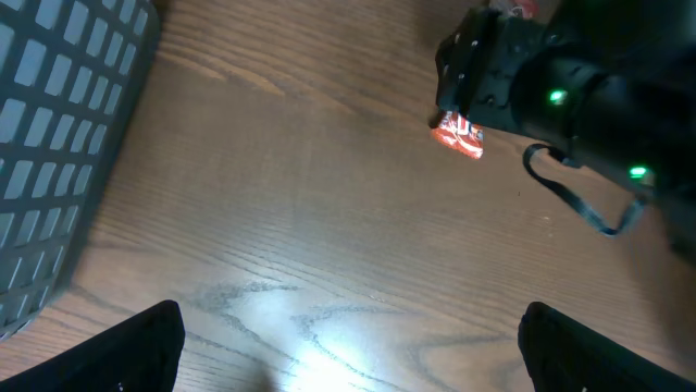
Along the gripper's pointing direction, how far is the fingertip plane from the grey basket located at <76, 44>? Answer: 19 cm
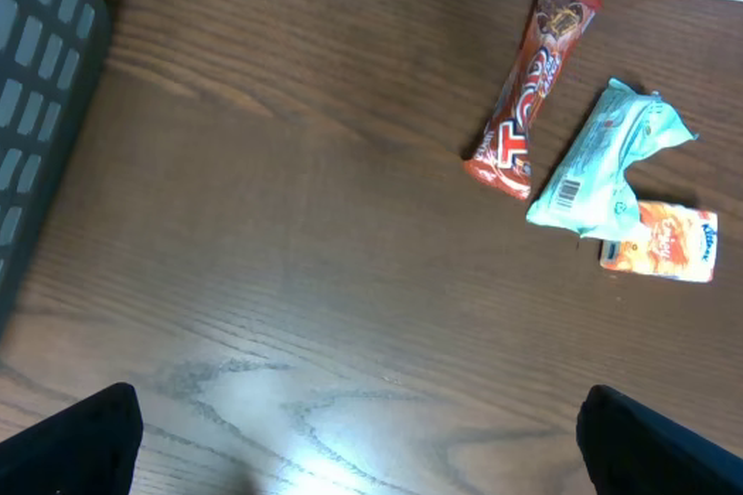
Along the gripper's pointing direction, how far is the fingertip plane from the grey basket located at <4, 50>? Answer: 19 cm
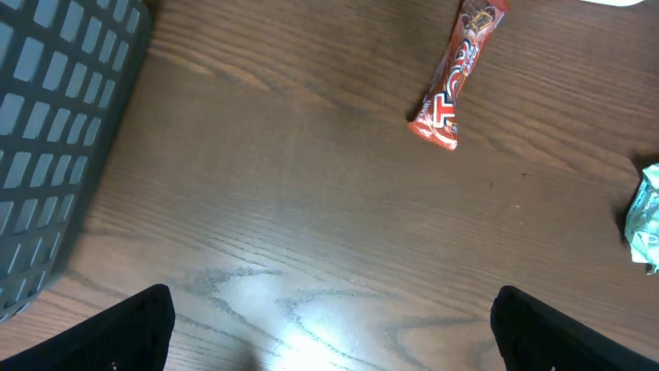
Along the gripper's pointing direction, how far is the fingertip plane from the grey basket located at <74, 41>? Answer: 19 cm
